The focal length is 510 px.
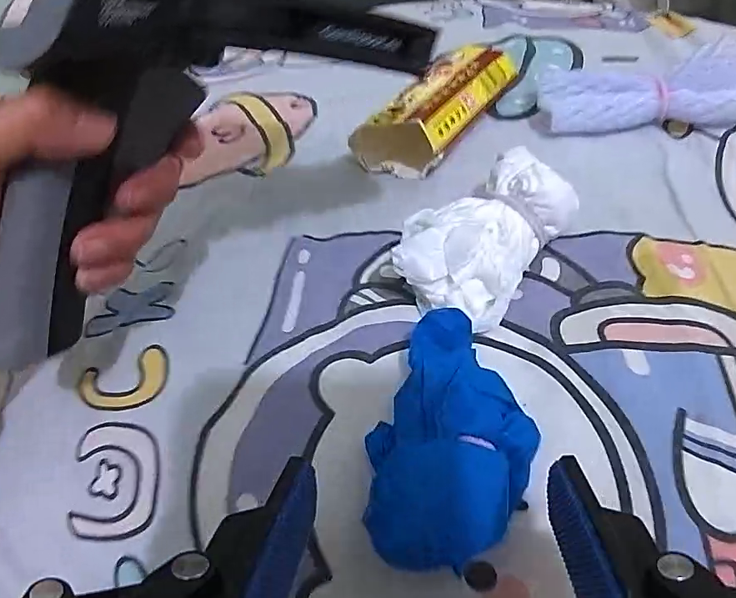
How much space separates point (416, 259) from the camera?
0.655ft

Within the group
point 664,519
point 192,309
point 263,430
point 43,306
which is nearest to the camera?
point 664,519

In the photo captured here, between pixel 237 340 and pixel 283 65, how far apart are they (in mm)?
373

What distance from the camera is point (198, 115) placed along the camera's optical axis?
44.9 centimetres

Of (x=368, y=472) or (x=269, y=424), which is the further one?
(x=269, y=424)

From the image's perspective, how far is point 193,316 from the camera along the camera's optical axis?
0.800ft

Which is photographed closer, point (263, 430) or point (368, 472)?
point (368, 472)

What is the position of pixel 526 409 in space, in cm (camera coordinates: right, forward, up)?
(5.5, 16.9, -3.8)

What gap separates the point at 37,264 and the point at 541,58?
0.39 m

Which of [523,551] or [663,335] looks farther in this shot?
[663,335]

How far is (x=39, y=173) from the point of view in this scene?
138mm

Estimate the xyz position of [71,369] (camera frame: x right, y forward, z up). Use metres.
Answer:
(-0.160, 0.239, -0.034)

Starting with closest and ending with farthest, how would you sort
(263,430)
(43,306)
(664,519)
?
(664,519), (43,306), (263,430)

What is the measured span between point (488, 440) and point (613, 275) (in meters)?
0.10

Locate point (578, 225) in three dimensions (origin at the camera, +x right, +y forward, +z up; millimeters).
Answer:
(99, 226, 36)

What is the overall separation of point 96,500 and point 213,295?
0.379ft

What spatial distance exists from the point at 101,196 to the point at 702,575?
194 mm

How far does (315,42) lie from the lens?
0.499 feet

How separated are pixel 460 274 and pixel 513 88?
0.22 meters

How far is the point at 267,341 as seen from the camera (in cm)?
22.1

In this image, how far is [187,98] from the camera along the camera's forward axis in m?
0.16

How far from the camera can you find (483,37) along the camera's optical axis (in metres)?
0.43

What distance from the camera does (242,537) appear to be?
86 millimetres
